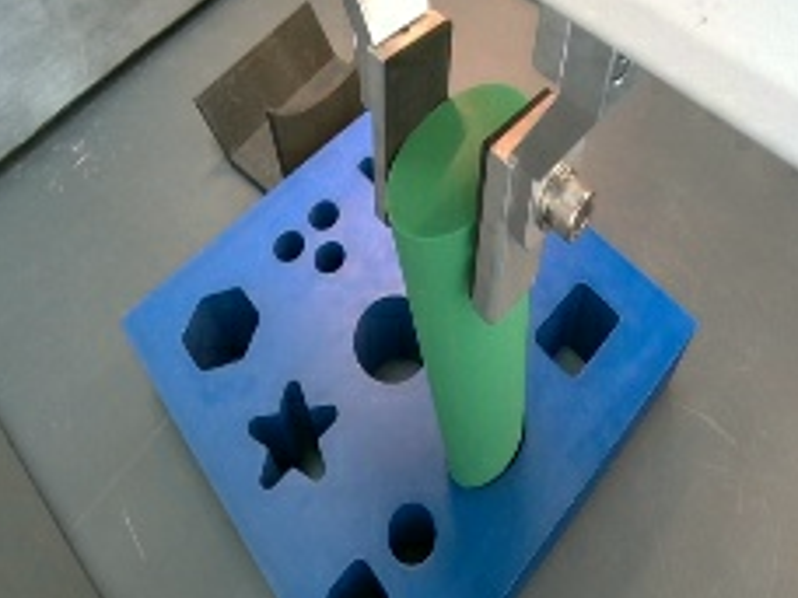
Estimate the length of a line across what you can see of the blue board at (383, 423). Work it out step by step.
Physical size ≈ 23.6 cm
Edges: (177, 272), (546, 543)
Size in pixels = √((546 − 177)² + (543 − 272)²) = 458 px
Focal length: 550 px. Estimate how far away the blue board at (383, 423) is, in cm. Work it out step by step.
Distance from the camera = focal length × physical size ÷ size in pixels = 550 × 23.6 ÷ 458 = 28.3 cm
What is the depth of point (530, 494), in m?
0.258
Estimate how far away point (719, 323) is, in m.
0.350
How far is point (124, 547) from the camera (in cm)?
30.8
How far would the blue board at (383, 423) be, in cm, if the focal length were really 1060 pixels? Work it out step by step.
Distance from the camera = focal length × physical size ÷ size in pixels = 1060 × 23.6 ÷ 458 = 54.6 cm
